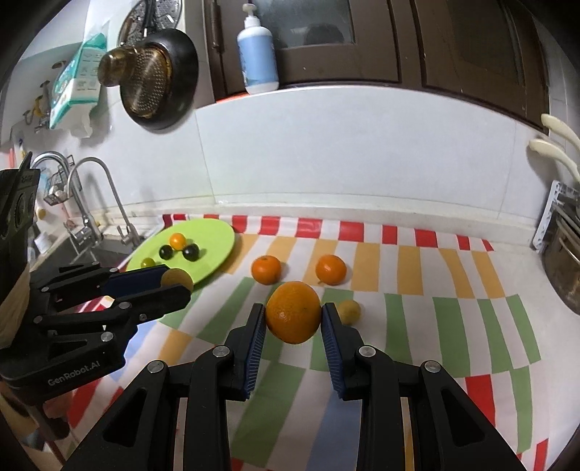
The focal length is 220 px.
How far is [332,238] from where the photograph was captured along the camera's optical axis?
37.3 centimetres

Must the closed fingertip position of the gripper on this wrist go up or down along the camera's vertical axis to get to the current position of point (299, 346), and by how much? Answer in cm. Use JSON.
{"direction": "down", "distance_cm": 6.6}

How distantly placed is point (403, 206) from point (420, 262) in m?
0.105

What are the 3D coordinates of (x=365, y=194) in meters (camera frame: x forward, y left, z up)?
(0.362, -0.123, 0.093)

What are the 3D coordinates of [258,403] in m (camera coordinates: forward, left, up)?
(0.170, 0.033, -0.143)

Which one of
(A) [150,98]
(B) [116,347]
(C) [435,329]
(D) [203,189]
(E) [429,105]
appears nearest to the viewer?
(B) [116,347]

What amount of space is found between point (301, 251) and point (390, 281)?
0.145m

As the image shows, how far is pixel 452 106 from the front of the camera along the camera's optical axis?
0.738 ft

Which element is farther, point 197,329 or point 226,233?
point 226,233

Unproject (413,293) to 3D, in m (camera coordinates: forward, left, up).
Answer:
(0.257, -0.156, -0.057)

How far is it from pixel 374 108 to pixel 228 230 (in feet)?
1.051

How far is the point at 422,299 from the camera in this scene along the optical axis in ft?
0.811

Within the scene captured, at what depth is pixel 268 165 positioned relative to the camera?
1.223 feet

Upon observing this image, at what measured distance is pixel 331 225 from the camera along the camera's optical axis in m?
0.383

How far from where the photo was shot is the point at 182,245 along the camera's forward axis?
0.374 metres

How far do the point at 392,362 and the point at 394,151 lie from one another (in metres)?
0.330

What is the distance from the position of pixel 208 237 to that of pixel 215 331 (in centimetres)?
20.8

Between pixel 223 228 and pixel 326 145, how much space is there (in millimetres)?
235

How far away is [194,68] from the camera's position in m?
0.264

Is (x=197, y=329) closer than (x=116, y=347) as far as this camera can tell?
No

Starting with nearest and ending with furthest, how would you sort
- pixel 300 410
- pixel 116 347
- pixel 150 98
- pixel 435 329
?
pixel 116 347 → pixel 300 410 → pixel 435 329 → pixel 150 98

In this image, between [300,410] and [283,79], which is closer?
[300,410]

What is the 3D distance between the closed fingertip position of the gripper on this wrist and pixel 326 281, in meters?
0.156

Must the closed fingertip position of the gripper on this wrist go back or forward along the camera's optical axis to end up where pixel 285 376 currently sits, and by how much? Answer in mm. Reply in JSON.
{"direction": "forward", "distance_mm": 64}

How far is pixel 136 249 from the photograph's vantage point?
1.383 ft

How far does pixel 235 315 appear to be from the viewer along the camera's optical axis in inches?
10.30

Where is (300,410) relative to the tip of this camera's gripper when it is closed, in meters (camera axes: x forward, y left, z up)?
(0.033, -0.005, -0.108)
